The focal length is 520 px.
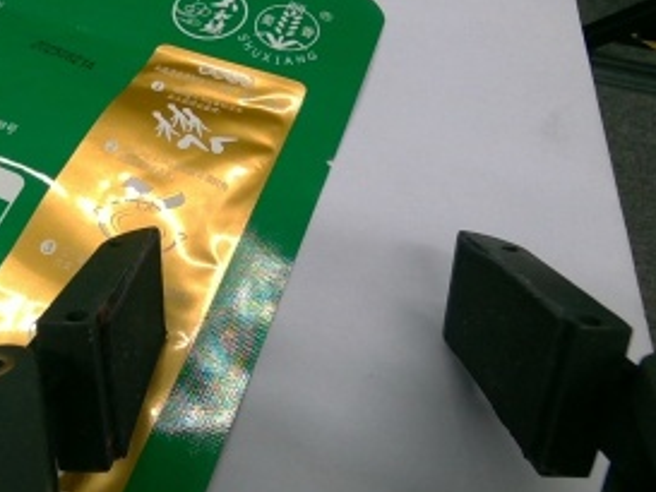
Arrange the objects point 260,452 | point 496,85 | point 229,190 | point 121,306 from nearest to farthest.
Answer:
1. point 121,306
2. point 260,452
3. point 229,190
4. point 496,85

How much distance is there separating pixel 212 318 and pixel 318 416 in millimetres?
31

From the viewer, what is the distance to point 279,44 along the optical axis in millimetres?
159

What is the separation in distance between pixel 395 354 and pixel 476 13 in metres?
0.12

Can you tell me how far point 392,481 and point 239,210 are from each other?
0.07 m

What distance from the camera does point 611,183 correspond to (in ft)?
0.51

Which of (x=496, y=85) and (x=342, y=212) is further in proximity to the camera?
(x=496, y=85)

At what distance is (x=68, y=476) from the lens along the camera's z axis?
93 millimetres

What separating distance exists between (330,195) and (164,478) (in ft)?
0.26

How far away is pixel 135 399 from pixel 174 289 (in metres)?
0.04

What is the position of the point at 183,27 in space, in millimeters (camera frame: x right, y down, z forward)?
(-44, -67, 156)

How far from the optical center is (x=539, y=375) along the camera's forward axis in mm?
77

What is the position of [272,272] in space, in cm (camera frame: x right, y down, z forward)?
(-1.3, 0.6, 12.4)

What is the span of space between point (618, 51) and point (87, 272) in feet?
4.30

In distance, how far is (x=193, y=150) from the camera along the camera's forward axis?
0.14m

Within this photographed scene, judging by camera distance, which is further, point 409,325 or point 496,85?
point 496,85

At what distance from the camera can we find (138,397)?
0.256ft

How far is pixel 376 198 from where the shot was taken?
0.14 metres

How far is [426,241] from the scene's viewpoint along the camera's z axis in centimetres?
13.6

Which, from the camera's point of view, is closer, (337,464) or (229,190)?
(337,464)

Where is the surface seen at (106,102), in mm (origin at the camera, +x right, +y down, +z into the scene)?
(-60, -39, 136)

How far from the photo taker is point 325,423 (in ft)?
0.36

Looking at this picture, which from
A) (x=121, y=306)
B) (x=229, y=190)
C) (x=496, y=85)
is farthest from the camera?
(x=496, y=85)
